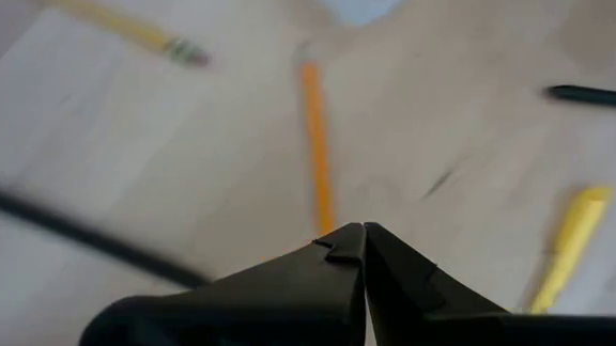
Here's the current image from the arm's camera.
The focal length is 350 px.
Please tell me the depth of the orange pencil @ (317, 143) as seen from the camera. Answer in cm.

20.7

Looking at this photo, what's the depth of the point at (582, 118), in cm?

23.1

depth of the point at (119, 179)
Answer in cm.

19.5

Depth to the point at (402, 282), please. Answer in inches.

2.6

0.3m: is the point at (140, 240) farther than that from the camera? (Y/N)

N

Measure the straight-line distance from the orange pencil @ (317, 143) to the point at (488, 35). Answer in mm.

134

